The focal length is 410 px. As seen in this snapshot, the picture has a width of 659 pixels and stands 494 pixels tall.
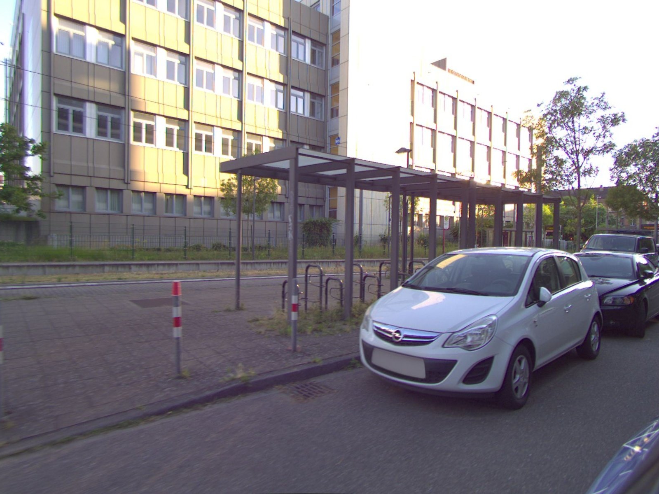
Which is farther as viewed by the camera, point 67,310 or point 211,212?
point 211,212

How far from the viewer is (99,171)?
25463mm

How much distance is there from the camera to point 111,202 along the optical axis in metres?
26.5

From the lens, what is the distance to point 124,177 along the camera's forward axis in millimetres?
26455

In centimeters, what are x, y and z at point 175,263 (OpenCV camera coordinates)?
(-688, 71, 1784)

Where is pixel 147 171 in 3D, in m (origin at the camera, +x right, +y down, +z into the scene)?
(-12.54, -4.97, 27.43)

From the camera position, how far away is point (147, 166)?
1085 inches

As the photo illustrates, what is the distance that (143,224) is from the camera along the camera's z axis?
2744cm

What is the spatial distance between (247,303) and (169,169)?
2380 centimetres

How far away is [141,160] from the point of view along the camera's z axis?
27.3 meters

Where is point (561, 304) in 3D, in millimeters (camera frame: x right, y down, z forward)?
(2544, 601, 4644)

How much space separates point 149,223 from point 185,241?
414 cm

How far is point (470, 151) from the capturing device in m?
54.9

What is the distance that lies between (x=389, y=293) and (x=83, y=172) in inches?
1030

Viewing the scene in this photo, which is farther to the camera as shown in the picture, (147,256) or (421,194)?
(147,256)

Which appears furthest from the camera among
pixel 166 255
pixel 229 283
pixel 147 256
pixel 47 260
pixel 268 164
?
pixel 166 255

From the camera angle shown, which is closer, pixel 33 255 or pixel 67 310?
pixel 67 310

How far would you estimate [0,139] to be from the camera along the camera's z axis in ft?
67.4

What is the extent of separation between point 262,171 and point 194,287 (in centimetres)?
317

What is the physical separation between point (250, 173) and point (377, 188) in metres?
3.91

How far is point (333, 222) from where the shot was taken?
37848 mm

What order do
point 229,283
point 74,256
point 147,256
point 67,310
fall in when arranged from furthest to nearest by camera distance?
point 147,256, point 74,256, point 229,283, point 67,310

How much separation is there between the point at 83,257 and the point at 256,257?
8796 millimetres
